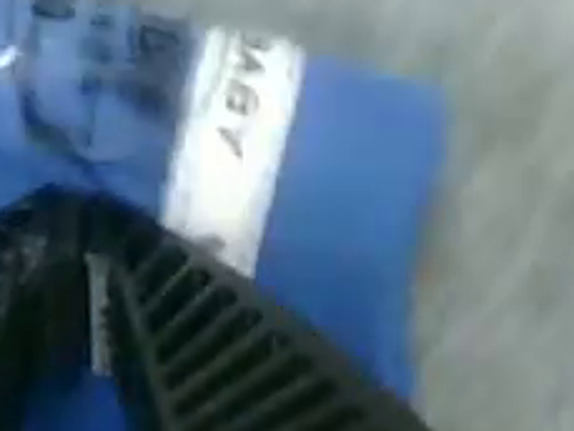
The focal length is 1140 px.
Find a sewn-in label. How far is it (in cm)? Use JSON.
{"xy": [226, 129], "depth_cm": 11.9}
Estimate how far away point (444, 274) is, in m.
0.13
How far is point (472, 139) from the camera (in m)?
0.12
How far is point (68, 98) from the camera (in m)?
0.12
